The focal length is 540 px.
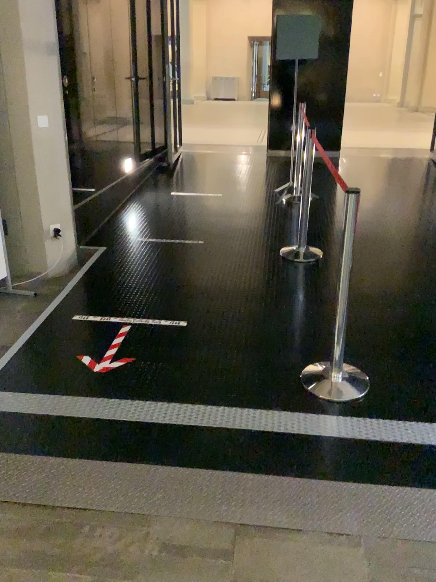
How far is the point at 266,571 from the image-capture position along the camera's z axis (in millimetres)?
1828

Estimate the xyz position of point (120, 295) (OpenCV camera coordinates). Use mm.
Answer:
(-689, 30, 3870)

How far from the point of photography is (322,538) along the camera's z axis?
6.40 feet

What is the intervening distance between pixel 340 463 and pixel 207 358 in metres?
1.01

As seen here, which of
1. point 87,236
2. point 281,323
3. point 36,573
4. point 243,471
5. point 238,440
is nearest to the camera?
point 36,573

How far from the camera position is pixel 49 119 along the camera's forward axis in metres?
4.03

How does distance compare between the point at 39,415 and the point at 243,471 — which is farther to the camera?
the point at 39,415

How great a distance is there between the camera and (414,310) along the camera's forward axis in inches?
137

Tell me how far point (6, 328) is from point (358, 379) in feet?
7.37

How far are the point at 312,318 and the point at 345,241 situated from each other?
1036mm

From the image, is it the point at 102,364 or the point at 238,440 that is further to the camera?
the point at 102,364

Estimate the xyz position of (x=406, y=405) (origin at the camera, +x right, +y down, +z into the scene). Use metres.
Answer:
(0.92, 0.56, 2.65)

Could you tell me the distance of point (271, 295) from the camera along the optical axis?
12.3 ft

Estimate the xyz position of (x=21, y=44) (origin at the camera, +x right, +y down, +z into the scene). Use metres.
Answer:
(-1.35, -1.69, 3.73)

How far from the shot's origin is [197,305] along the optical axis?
3667mm

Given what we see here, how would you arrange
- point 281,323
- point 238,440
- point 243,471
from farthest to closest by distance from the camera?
point 281,323, point 238,440, point 243,471

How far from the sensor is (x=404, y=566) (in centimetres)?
184

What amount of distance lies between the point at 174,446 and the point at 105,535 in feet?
1.71

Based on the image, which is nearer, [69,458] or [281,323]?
[69,458]

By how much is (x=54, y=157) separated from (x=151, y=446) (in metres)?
2.66

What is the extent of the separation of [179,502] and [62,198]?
293 centimetres

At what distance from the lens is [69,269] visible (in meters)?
4.52

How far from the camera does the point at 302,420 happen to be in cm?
252
